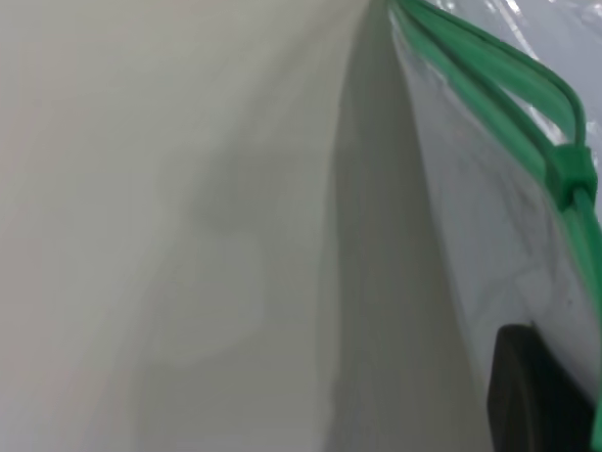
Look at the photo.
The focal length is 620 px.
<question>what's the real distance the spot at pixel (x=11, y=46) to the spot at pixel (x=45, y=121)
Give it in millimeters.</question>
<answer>36 millimeters.</answer>
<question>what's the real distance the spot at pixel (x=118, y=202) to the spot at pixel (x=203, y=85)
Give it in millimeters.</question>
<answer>58 millimeters.</answer>
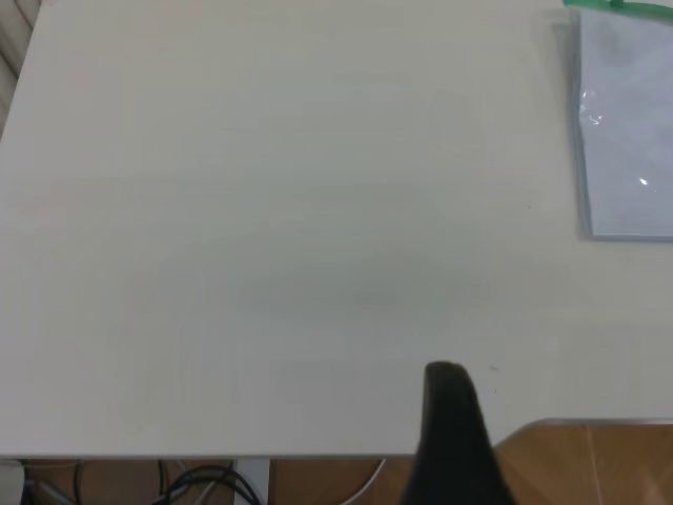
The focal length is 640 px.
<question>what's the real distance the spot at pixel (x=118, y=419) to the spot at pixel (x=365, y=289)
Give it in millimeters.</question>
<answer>192 millimeters.</answer>
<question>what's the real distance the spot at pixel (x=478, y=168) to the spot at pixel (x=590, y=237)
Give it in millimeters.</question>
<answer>100 millimeters.</answer>
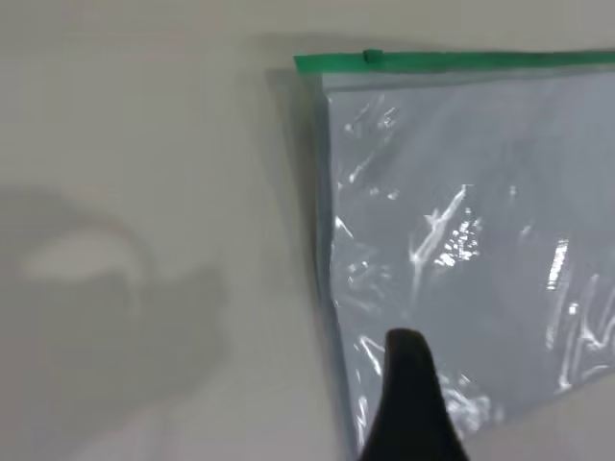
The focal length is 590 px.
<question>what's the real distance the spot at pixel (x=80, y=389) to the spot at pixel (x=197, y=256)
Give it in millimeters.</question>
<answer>78 millimeters.</answer>
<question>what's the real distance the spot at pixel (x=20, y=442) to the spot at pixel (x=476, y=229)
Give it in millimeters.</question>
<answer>268 millimeters.</answer>
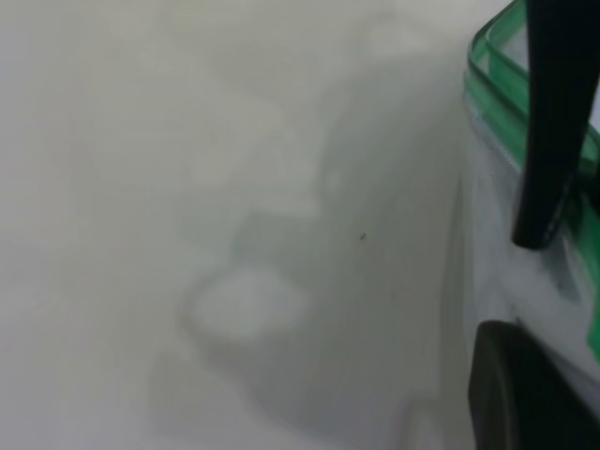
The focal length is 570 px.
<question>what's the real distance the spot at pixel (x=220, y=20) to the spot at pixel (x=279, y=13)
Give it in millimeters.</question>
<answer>34 millimeters.</answer>
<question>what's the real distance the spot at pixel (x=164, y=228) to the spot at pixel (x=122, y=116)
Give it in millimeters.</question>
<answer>72 millimeters.</answer>
